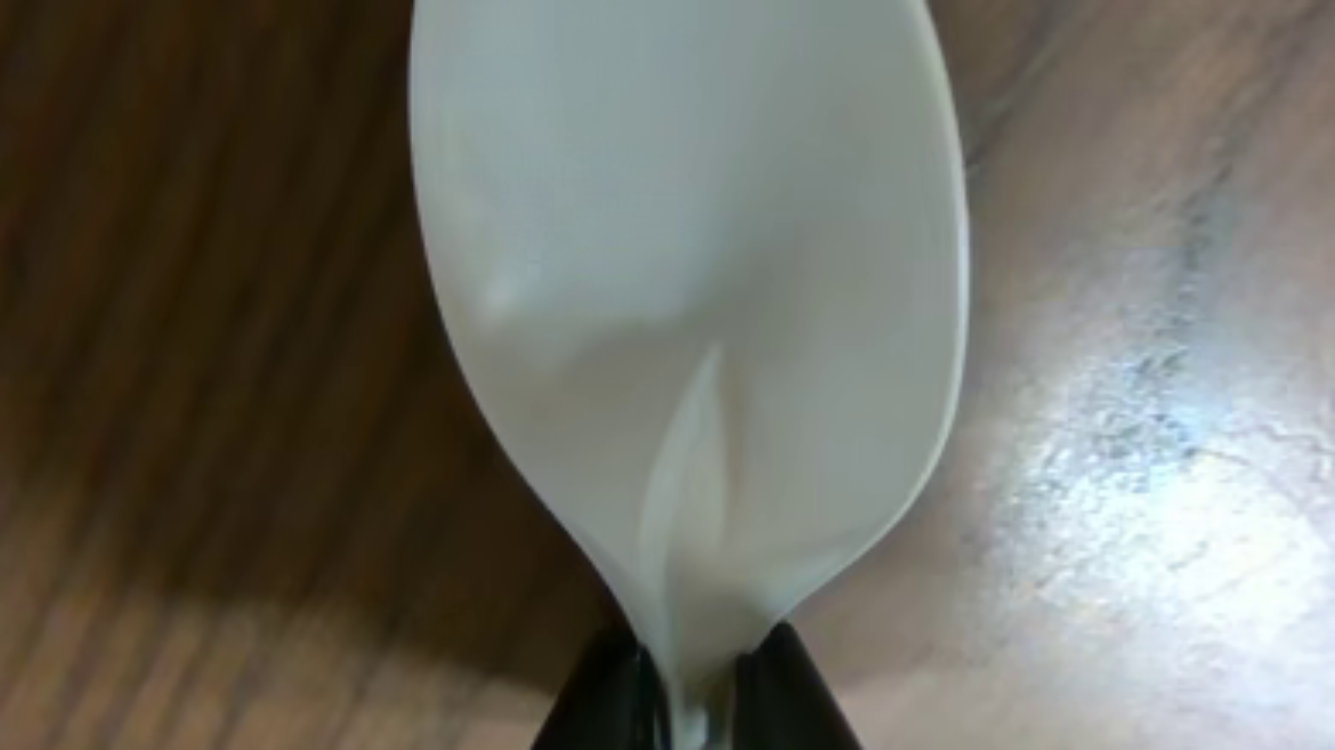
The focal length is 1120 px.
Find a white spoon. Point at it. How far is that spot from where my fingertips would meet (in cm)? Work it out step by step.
Where the fingertips would meet: pixel (672, 718), depth ≈ 9.5 cm
White spoon: pixel (689, 128), depth ≈ 7.9 cm
Ahead = object depth - fingertip depth = 7.9 - 9.5 = -1.6 cm
Right of the fingertips ≈ 0.1 cm
Down from the fingertips ≈ -4.8 cm
Total distance = √(ahead² + right² + down²) = √((-1.6)² + 0.1² + (-4.8)²) = 5.1 cm
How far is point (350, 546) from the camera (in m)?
0.09
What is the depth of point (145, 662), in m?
0.10
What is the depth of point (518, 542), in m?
0.09
